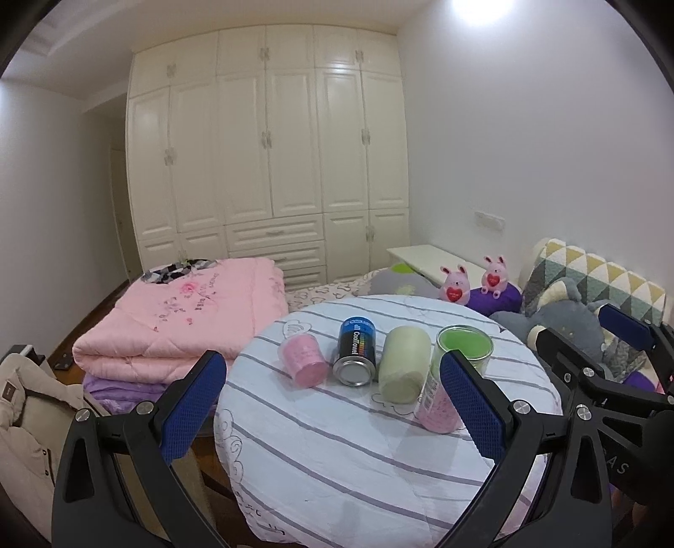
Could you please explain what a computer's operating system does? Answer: An operating system manages a computer's hardware and lets other programs run on it.
Give me the range from the camera to pixel (313, 436). Report lengths in mm. Answer: Close to 285 mm.
Can you tell how far the spot seen at (337, 455) is from the camera in mm? Answer: Roughly 256 mm.
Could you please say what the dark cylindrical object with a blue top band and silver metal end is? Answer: It appears to be a metal drink can.
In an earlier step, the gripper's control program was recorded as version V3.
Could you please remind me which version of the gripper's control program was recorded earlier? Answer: The recorded version of the gripper's control program was V3.
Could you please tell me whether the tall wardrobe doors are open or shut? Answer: The tall wardrobe doors are shut.
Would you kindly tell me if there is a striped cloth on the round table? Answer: Yes, there is.
